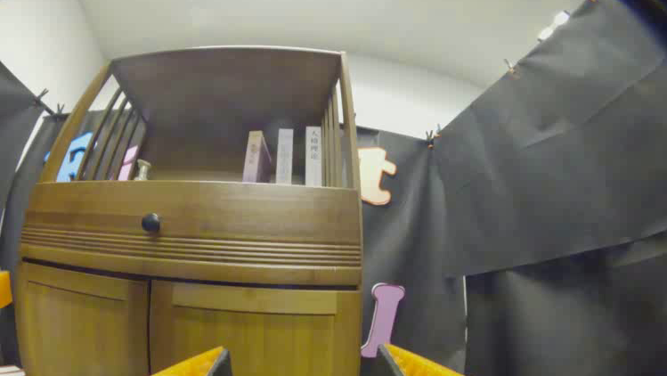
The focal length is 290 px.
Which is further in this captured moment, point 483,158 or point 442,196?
point 442,196

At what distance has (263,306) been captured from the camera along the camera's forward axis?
297mm

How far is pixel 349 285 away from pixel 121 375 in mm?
337

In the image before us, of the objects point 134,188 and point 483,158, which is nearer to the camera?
point 134,188

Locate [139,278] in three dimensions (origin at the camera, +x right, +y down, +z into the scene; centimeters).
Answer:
(-24.3, 11.9, 28.0)

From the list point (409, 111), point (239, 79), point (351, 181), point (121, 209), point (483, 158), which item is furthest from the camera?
point (409, 111)

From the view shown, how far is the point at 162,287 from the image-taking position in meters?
0.28

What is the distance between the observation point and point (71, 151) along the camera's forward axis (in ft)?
2.55

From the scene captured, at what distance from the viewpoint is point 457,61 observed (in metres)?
1.83

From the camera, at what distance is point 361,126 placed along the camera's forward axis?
1.36 meters

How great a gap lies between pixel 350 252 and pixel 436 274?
2.789 ft

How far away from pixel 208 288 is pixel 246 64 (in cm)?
59.1

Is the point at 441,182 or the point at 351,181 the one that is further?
the point at 441,182

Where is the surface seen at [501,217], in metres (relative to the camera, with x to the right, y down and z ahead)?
(0.528, 0.080, 0.781)

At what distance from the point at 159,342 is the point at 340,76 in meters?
0.66

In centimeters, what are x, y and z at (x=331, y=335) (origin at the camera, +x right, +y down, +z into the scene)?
(0.2, 19.6, 29.7)

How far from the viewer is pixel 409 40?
171.4 centimetres

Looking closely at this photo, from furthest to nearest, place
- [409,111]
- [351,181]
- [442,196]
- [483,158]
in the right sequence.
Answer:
[409,111]
[442,196]
[483,158]
[351,181]

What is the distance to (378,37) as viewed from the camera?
1.72 metres

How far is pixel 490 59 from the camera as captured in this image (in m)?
1.75

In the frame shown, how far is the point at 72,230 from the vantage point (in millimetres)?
276

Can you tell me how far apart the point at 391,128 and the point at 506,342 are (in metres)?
1.17

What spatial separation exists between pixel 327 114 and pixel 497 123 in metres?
0.61
